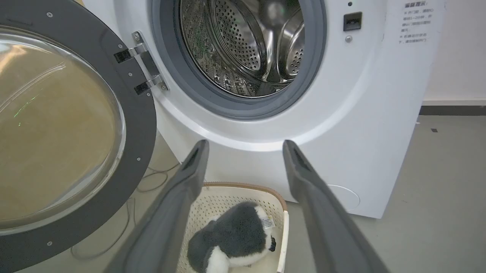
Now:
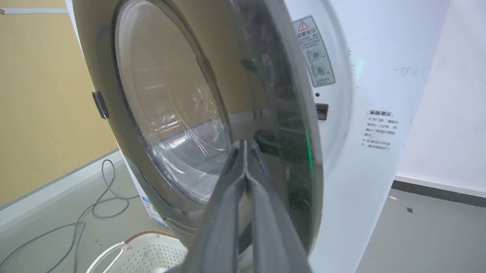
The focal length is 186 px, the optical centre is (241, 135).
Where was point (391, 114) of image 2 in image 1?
[425, 3]
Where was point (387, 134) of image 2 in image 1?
[423, 24]
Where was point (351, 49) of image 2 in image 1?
out of view
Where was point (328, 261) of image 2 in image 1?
[370, 174]
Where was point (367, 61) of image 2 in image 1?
out of view
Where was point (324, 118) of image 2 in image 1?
[359, 27]
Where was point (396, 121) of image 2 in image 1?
[431, 9]
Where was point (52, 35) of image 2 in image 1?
hidden
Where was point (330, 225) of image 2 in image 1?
[371, 136]
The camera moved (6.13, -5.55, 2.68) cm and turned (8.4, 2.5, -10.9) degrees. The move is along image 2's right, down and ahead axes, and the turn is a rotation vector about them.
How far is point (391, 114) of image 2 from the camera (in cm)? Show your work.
Match in image 1: (425, 3)
Lens distortion: too large to triangulate
Depth ~ 19.2 cm
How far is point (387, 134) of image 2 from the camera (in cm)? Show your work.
Match in image 1: (423, 24)
Lens distortion: too large to triangulate
Depth ~ 20.2 cm
